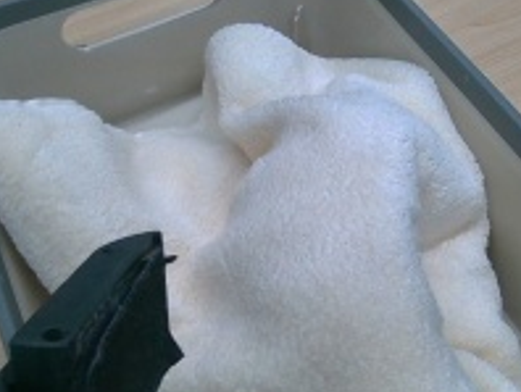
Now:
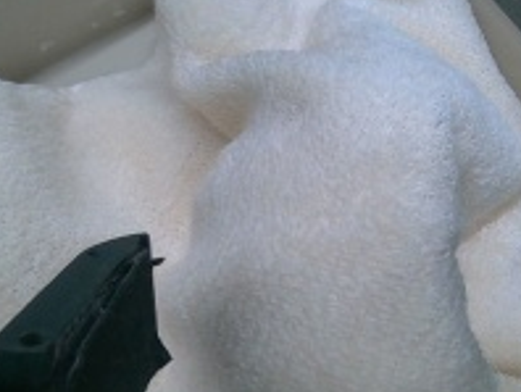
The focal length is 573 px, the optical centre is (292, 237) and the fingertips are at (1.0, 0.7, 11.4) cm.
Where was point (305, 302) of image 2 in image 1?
[310, 242]
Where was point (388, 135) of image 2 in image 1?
[370, 143]
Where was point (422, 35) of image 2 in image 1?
[401, 101]
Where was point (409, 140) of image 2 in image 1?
[384, 147]
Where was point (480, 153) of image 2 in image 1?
[436, 171]
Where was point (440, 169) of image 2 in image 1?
[404, 168]
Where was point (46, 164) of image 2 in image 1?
[124, 170]
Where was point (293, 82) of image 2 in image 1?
[309, 112]
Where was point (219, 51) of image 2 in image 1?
[256, 102]
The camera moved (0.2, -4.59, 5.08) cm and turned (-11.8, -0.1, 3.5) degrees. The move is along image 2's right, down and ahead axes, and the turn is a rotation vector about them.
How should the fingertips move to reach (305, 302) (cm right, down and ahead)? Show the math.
Match in image 1: (310, 242)
Lens distortion: small
Without the rotation = (310, 242) rotated by (11.8, 0.1, -3.5) degrees = (308, 121)
Shift in y = 121 − 302 = -181 px
Pixels from centre = 121 − 237 = -116 px
Depth = (focal length × move down − pixels from centre × move ahead) / shift = (573 × (-4.59) − (-116) × 5.08) / (-181) = (-2630.07 − (-589.28)) / (-181) = -2040.79 / (-181) = 11.3 cm
Right of the camera = (x − centre x) × depth / focal length = (305 − 292) × 11.3 / 573 = 0.3 cm
Down from the camera = (y − centre y) × depth / focal length = (302 − 237) × 11.3 / 573 = 1.3 cm
From the fingertips = (right, down, depth) − fingertips = (0.3, 1.3, 11.3) − (1.0, 0.7, 11.4) = (-0.7, 0.6, -0.1) cm
Between the fingers? yes
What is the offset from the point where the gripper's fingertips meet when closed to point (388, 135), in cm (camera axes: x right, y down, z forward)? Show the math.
Match in image 1: (370, 143)
Lens distortion: small
Without the rotation = (370, 143) rotated by (11.8, 0.1, -3.5) degrees = (366, 11)
Shift in y = 11 − 135 = -124 px
Pixels from centre = 11 − 237 = -226 px
Depth = (focal length × move down − pixels from centre × move ahead) / shift = (573 × (-4.59) − (-226) × 5.08) / (-124) = (-2630.07 − (-1148.08)) / (-124) = -1481.99 / (-124) = 12.0 cm
Right of the camera = (x − centre x) × depth / focal length = (388 − 292) × 12.0 / 573 = 2.0 cm
Down from the camera = (y − centre y) × depth / focal length = (135 − 237) × 12.0 / 573 = -2.1 cm
From the fingertips = (right, down, depth) − fingertips = (2.0, -2.1, 12.0) − (1.0, 0.7, 11.4) = (1.0, -2.8, 0.6) cm
Between the fingers? no
